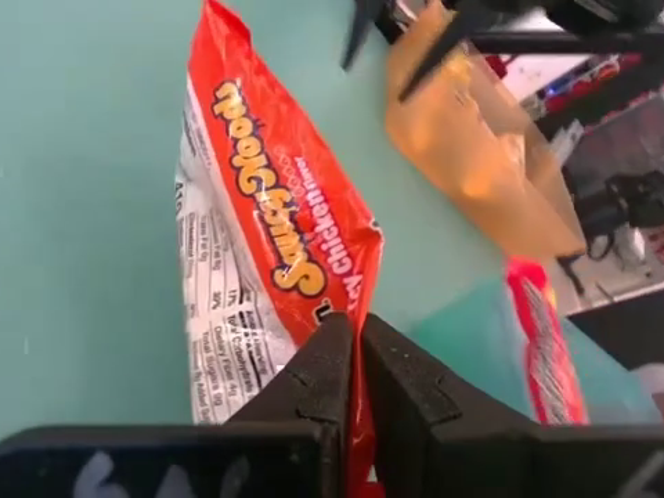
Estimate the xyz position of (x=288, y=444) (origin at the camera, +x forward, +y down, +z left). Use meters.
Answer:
(0.035, 0.015, 0.003)

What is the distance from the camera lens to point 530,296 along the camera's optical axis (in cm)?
24.2

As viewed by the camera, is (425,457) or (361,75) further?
(361,75)

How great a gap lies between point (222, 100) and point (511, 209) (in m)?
0.367

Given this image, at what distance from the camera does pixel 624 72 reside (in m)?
0.526

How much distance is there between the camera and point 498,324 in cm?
24.5

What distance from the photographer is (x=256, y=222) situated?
119mm

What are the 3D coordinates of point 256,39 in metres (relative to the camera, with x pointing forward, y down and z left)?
(0.307, -0.144, 0.052)

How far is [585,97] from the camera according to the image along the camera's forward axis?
55.4 cm

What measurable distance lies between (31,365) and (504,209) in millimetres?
406

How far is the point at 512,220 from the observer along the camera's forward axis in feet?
1.463

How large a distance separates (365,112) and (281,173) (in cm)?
28.2

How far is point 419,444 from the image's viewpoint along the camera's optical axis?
0.200 feet

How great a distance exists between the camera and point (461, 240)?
413 mm

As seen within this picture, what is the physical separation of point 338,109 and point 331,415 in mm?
316

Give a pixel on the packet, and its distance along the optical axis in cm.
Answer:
[267,220], 11.9 cm

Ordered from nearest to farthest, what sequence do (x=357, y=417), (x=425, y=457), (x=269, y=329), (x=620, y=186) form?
(x=425, y=457) → (x=357, y=417) → (x=269, y=329) → (x=620, y=186)

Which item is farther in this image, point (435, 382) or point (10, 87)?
point (10, 87)
